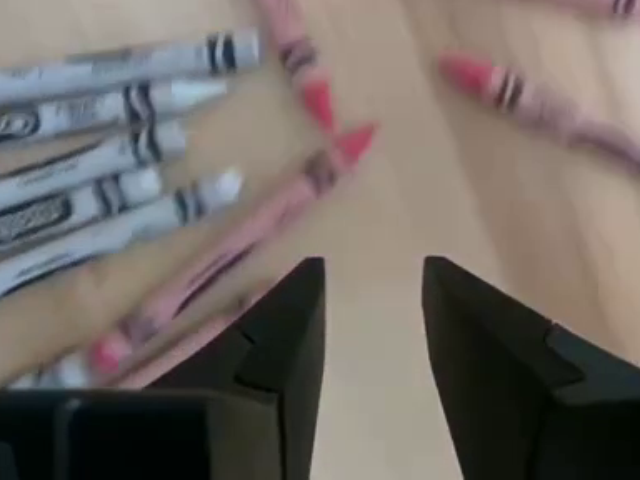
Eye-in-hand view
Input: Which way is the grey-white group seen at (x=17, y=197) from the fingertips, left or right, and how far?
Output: left by 8.5 centimeters
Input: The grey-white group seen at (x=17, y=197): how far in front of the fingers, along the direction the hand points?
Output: 2.2 centimeters
